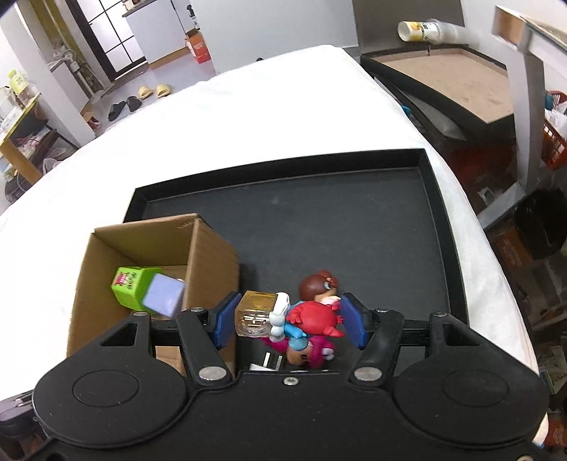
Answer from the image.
The z-distance from the camera to the point at 232,110 is 45.3 cm.
The camera's distance to the point at 110,78 comes out to 224.9 cm.
Between the point at 282,212 and the point at 320,367, the lens is nearest to the point at 320,367.
In camera coordinates, the point at 381,166 has a depth of 30.4 cm.
Relative to the camera, the point at 312,73 sits at a depth of 46.8 cm.
